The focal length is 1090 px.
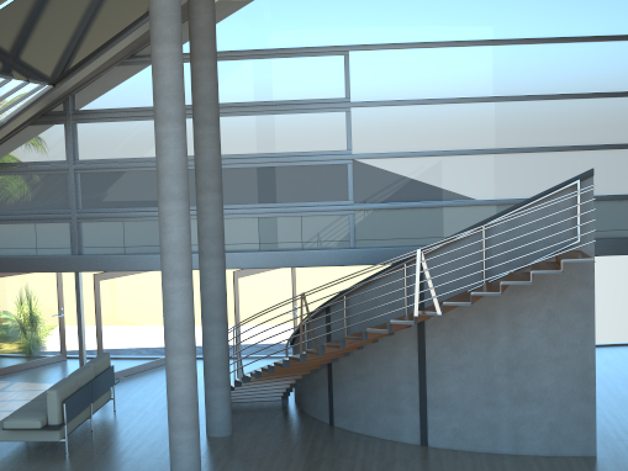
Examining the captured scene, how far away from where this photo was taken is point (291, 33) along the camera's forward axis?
62.1 ft

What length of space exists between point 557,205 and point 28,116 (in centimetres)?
951

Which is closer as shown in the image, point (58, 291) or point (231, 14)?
point (231, 14)

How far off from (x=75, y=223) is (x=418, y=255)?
337 inches

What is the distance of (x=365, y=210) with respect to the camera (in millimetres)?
19130

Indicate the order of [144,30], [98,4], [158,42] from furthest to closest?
[144,30] → [98,4] → [158,42]

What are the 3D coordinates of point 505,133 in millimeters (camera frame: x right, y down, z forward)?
(3301, -1760, 19138)

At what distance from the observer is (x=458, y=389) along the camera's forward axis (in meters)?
14.4

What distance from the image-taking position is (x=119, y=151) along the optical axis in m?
19.4

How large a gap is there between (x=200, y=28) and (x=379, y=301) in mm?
4462

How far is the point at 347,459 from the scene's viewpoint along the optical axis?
14153 millimetres

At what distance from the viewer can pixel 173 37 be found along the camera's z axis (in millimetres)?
12735

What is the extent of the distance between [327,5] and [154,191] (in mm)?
4431

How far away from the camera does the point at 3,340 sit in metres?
20.3

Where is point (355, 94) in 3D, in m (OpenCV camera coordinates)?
(0.72, -2.44, 18.97)

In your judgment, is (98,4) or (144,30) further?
(144,30)

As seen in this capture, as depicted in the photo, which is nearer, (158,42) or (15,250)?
(158,42)

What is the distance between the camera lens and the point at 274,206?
19.1 metres

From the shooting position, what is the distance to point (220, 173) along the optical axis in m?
15.2

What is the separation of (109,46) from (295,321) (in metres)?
6.45

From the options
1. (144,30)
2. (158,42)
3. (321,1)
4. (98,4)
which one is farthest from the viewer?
(321,1)

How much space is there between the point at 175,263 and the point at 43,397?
4.92 meters

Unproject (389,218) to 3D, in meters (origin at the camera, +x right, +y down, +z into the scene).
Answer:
(1.31, -0.29, 19.14)
